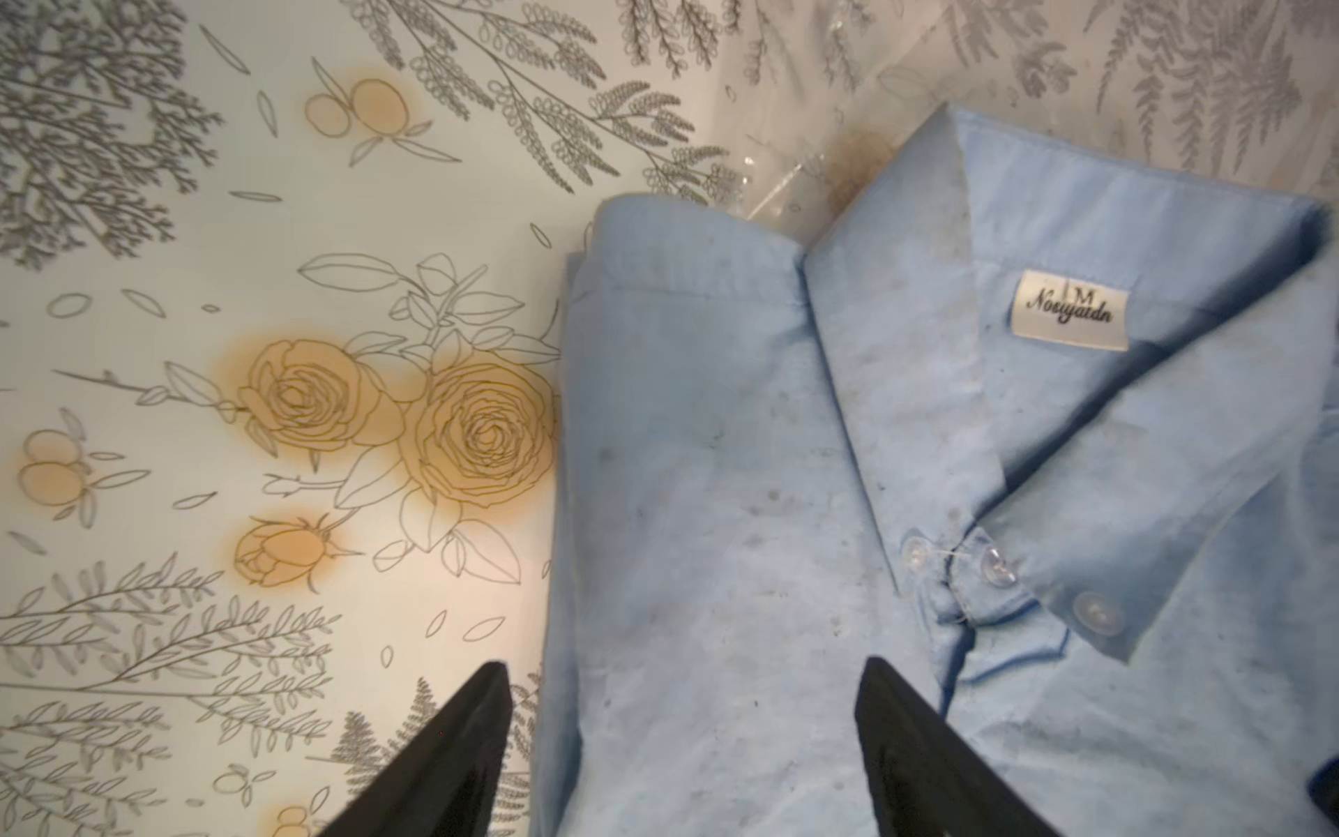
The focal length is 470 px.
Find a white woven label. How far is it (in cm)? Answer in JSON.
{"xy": [1071, 312], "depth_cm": 17.7}
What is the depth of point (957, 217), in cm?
14.4
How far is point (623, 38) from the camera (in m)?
0.12
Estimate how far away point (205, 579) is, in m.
0.12
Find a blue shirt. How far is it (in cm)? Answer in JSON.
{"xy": [853, 475], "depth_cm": 15.5}
